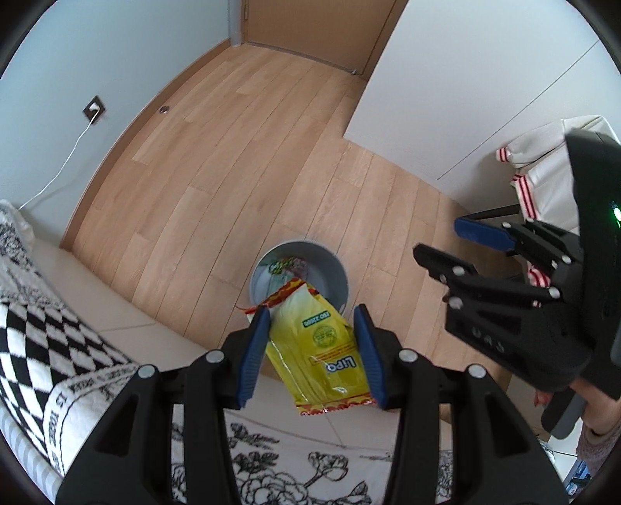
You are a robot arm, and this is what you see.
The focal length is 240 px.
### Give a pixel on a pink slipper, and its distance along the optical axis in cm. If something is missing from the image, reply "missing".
missing

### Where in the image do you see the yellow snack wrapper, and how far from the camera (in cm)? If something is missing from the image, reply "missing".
318,349, 11.6 centimeters

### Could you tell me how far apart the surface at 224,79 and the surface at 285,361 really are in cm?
129.3 centimeters

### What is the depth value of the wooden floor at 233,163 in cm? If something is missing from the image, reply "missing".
80.9 centimeters

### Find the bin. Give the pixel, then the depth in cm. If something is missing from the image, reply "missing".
333,265, 55.7 centimeters

